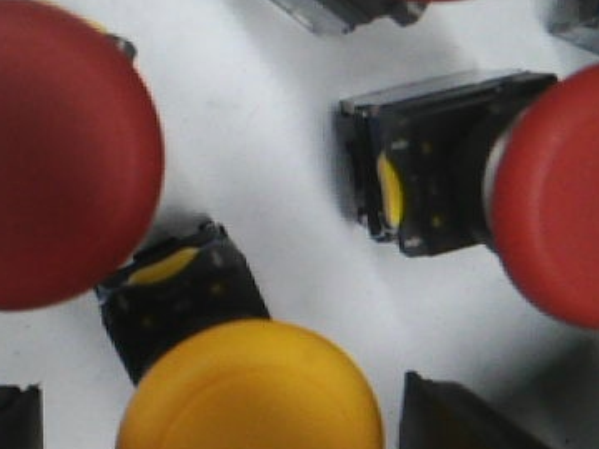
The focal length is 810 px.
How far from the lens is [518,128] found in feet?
0.390

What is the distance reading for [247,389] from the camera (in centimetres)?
11.1

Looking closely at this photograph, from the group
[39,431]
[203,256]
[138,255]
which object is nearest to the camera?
[39,431]

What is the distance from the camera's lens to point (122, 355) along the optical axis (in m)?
0.153

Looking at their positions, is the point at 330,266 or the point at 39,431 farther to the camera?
the point at 330,266

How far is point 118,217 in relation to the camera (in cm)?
10.1

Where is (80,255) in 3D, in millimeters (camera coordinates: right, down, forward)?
(-27, 4, 100)

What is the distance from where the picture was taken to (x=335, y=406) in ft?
0.375

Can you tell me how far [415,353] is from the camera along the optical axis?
20.2 cm

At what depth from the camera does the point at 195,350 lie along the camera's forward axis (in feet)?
0.364

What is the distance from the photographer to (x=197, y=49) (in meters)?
0.175

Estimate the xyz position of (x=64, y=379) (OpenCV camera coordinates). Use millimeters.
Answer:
(-53, 35, 179)

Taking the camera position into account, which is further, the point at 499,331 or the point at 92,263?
the point at 499,331

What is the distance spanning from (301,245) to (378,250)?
19mm

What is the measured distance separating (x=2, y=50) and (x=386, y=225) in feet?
0.303

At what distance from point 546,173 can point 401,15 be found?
0.045m

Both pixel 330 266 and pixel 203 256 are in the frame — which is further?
pixel 330 266

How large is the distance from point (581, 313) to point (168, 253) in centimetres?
7.2

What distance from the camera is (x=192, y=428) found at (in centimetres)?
10.9

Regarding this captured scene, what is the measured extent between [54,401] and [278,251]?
6.1 cm

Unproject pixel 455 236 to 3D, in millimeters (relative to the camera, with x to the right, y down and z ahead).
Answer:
(29, 2, 157)

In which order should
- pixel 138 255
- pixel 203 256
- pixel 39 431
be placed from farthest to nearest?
pixel 138 255 > pixel 203 256 > pixel 39 431

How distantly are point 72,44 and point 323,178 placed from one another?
9.8cm
